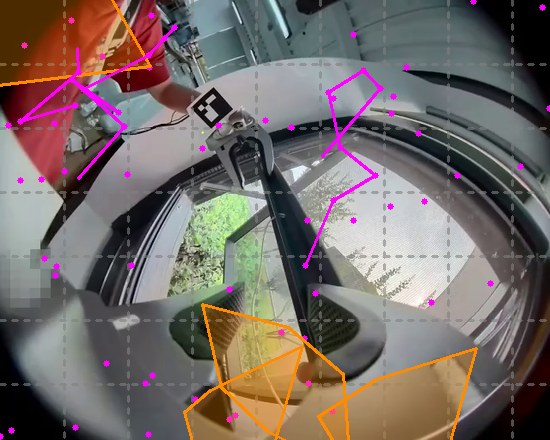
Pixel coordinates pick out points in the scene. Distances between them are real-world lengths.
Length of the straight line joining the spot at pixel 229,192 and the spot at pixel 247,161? 16.1 centimeters.
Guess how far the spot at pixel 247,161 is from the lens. 44.0 centimeters.
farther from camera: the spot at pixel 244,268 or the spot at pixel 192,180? The spot at pixel 244,268.
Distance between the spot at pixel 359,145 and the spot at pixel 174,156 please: 71.6 centimeters.
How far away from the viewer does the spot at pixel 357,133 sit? 40.6 centimeters.
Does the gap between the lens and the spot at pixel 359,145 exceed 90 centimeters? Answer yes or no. No.
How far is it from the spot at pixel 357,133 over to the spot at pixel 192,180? 66.2 centimeters.
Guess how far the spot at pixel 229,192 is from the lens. 52.9 centimeters.
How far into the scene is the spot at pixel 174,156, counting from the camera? 39.1 centimeters.
